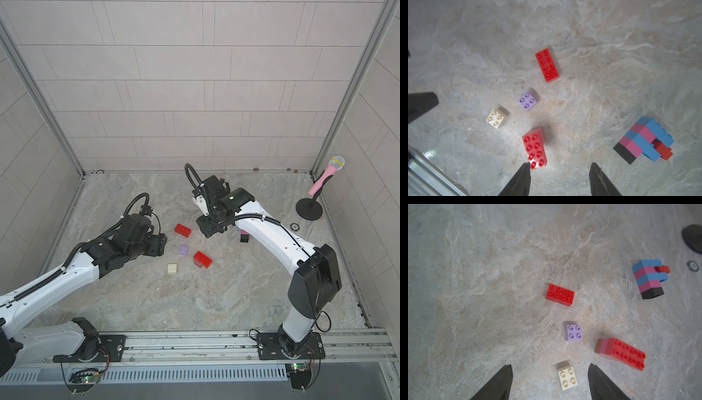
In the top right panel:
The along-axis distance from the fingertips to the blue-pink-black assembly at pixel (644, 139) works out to 11 cm.
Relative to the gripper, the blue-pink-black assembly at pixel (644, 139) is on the right.
